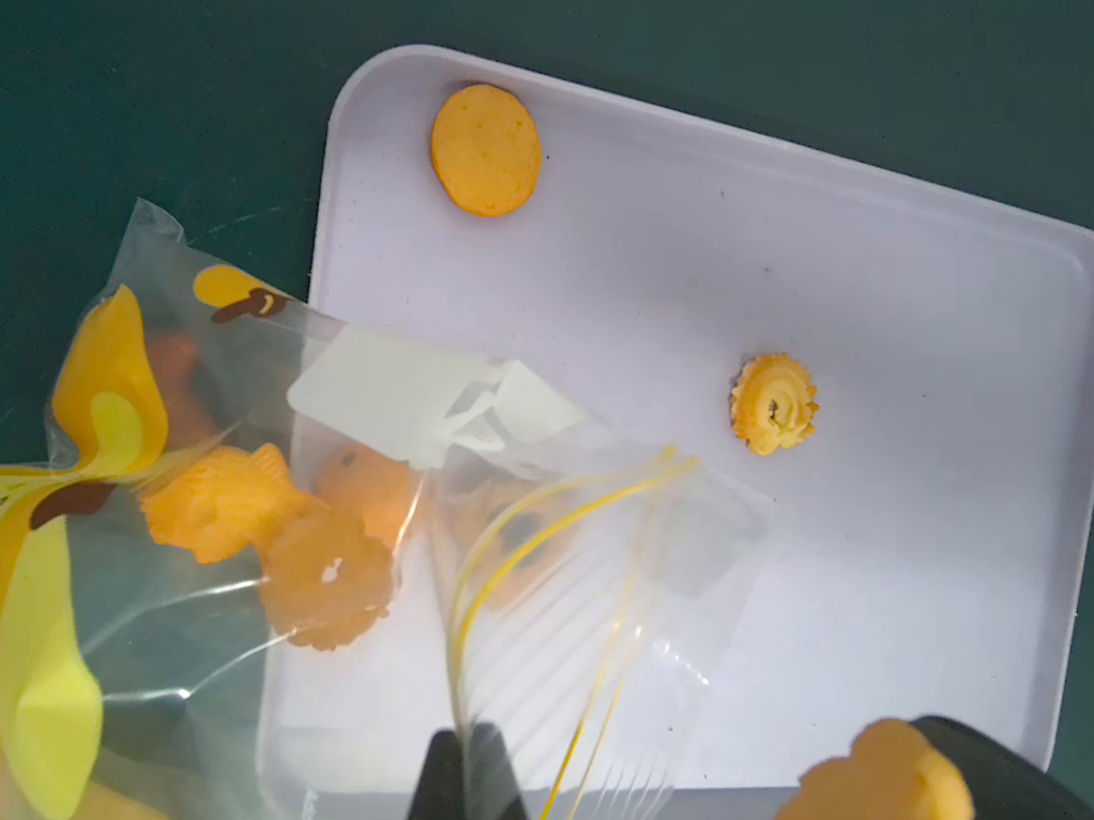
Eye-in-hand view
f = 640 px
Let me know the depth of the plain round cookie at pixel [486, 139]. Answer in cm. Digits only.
23.0
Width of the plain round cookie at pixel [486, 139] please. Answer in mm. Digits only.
40
